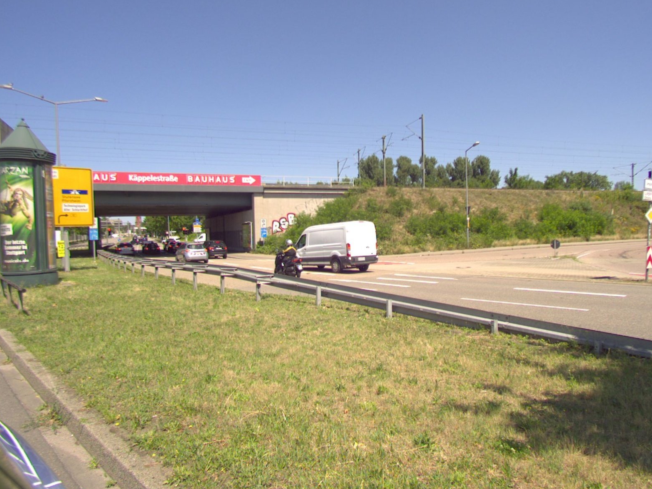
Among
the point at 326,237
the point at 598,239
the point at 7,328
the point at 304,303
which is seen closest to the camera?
the point at 7,328

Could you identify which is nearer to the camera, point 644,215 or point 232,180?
point 232,180

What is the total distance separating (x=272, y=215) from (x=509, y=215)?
2558cm

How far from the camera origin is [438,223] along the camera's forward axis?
38891 millimetres

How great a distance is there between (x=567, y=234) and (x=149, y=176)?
41400 millimetres

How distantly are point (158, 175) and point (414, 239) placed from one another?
24.5 metres

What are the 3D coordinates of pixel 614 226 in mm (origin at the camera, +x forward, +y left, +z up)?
(45988, -33176, 1974)

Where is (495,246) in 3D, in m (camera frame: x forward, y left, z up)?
(35.95, -15.04, -0.22)

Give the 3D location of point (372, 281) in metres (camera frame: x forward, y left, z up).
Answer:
(16.86, -1.93, -1.46)

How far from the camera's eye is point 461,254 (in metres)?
32.4

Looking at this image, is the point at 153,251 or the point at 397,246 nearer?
the point at 397,246

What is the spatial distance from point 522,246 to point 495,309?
3079 centimetres

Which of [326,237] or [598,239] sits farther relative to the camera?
[598,239]

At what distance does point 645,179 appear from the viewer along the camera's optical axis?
13.4 m

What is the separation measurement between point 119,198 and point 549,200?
49319 mm

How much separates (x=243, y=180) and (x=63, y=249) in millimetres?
19476

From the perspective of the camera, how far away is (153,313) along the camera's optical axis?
28.4ft

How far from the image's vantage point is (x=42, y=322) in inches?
307

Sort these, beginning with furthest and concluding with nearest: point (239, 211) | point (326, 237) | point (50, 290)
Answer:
point (239, 211)
point (326, 237)
point (50, 290)

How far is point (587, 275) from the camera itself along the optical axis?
16437mm

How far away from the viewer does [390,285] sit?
14927mm

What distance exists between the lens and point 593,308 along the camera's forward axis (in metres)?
8.65

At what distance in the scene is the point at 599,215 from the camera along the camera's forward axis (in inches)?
1778
